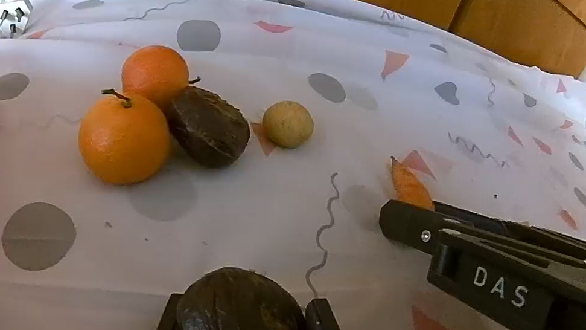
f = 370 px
Width across the small yellowish fruit near (287, 124), please.
2.6 cm
i need the depth for the small yellowish fruit near (287, 124)
18.9 cm
